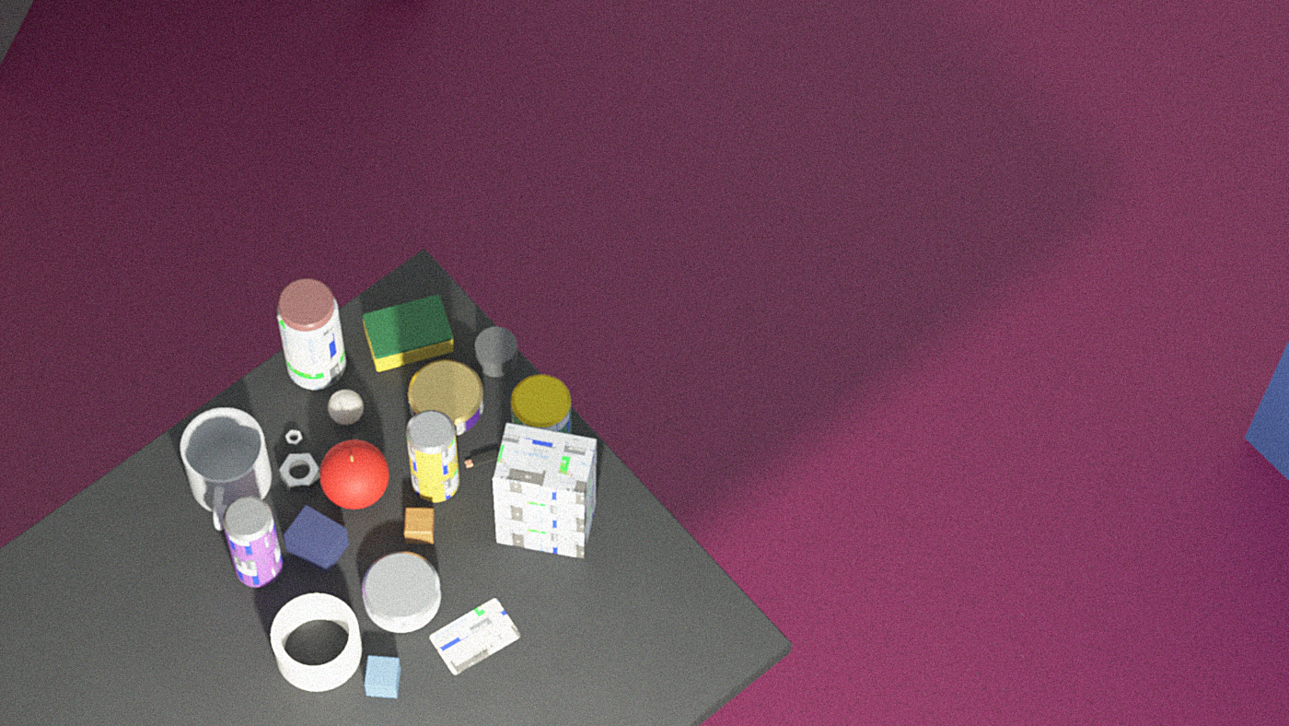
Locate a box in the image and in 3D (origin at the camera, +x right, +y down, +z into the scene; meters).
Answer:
[545, 490], at (-0.106, 0.137, 3.136)

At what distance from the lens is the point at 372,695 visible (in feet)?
10.476

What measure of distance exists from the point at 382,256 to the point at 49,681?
4.558ft

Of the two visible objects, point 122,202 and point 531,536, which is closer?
point 531,536

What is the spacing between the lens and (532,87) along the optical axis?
4.611m

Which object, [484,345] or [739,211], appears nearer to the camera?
[484,345]

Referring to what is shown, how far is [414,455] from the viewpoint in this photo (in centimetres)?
320.9

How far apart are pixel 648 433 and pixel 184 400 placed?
69.1cm

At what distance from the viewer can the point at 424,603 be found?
10.529ft

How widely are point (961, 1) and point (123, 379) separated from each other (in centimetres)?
146.1

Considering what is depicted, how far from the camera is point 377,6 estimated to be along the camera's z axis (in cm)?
467.5

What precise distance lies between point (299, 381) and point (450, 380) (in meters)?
0.175

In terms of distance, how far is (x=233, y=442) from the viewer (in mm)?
3329

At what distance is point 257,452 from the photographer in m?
3.324

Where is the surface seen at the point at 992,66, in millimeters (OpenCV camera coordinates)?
(552, -470, 4645)

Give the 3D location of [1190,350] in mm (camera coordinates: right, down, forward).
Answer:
(825, -19, 4416)

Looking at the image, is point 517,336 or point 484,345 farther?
point 517,336

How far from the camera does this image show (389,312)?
132.87 inches

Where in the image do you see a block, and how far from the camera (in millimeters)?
[382, 676], 3171 millimeters
